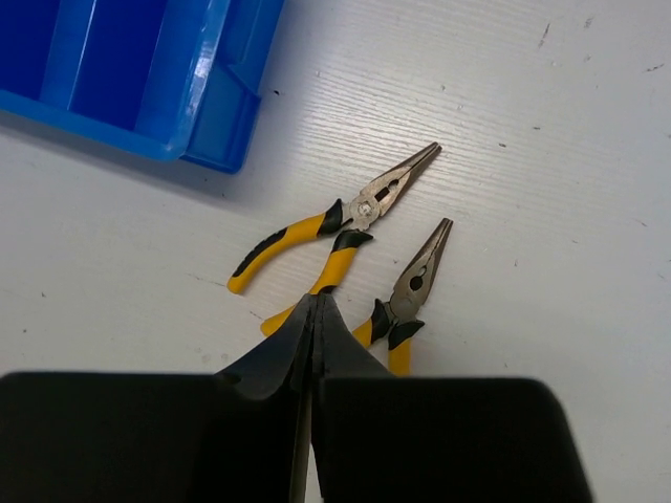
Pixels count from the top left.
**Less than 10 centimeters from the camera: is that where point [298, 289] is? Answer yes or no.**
No.

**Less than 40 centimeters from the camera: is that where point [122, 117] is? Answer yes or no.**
Yes.

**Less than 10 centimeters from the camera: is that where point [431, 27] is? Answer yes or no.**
No.

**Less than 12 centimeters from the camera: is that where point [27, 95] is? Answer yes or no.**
No.

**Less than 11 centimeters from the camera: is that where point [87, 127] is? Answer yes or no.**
No.

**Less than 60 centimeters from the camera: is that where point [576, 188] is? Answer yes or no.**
Yes.

